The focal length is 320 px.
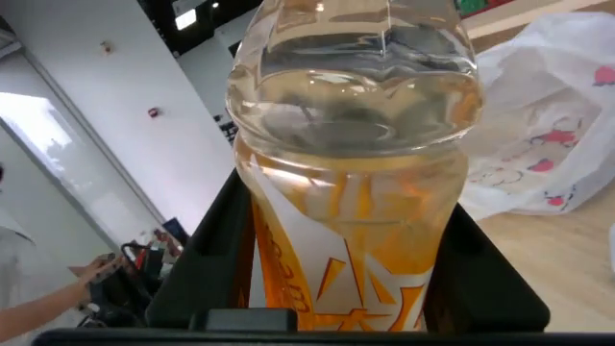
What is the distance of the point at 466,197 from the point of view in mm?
446

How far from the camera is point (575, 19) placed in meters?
0.396

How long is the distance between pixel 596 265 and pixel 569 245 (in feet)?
0.108

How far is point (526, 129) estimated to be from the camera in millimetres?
555

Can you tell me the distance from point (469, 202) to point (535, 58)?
257 millimetres

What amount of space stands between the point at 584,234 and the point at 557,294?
0.082 meters

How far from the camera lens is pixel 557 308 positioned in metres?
0.287

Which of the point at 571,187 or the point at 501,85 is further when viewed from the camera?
the point at 501,85

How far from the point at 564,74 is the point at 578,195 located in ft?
0.700

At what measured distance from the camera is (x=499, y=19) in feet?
2.070

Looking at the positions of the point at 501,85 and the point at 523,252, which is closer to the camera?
the point at 523,252

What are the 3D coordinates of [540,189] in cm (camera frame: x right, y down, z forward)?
(27.8, 2.1, 37.1)

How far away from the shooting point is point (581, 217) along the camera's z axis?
349 millimetres

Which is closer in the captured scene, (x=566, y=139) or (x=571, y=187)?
(x=571, y=187)

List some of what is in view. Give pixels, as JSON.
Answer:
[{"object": "bottle", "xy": [356, 192]}]

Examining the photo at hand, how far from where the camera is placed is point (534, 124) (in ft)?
1.796

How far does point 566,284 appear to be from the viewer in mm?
301

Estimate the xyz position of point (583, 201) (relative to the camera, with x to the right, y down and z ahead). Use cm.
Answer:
(32.3, 3.4, 36.4)
